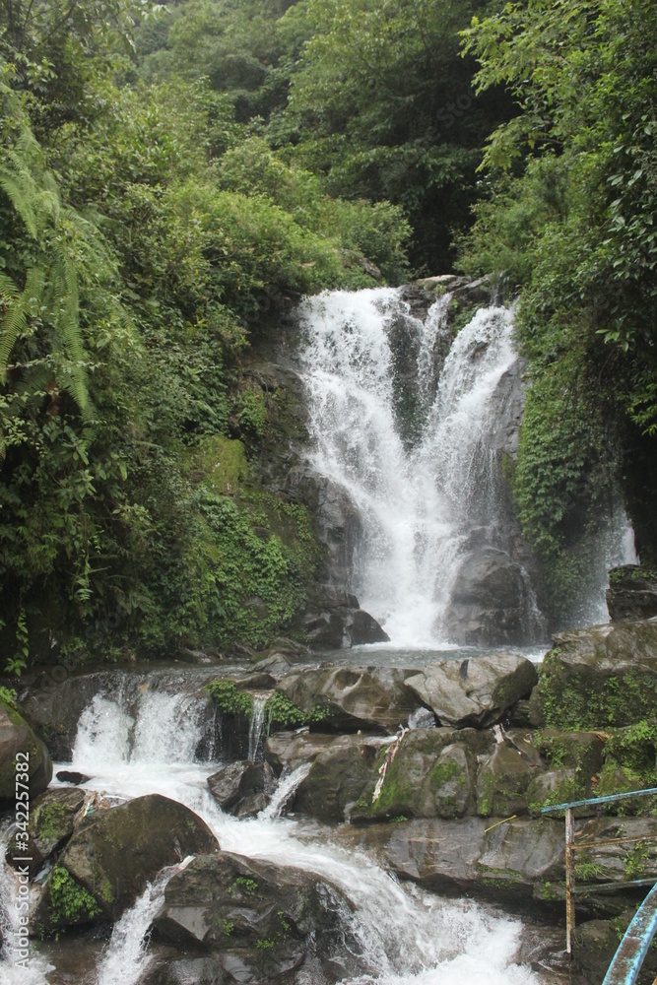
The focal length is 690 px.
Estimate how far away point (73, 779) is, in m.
6.785
